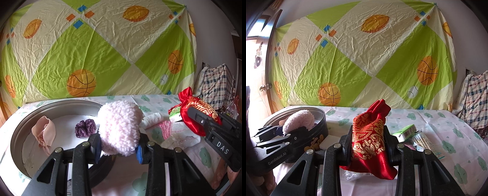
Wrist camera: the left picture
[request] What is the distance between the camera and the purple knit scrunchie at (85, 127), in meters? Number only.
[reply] 0.211
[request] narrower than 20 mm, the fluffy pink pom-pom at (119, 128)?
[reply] No.
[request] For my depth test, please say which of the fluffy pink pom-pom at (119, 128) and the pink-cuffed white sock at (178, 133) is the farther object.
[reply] pink-cuffed white sock
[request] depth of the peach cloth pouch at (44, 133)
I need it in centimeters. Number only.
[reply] 15.8
